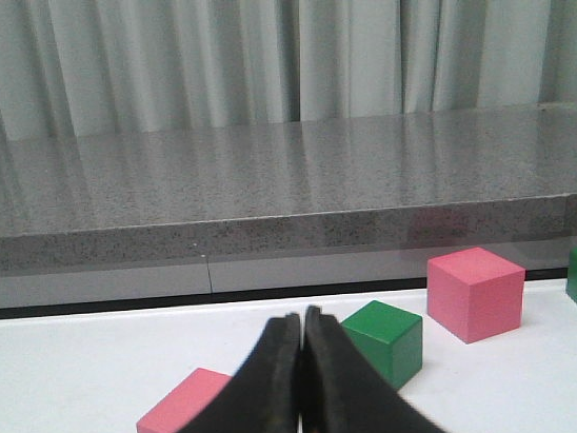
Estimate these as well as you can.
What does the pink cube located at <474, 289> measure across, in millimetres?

81 mm

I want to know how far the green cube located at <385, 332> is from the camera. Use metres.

0.397 m

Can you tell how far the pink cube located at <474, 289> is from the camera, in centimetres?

43.9 cm

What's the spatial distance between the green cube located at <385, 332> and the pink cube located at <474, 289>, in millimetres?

96 mm

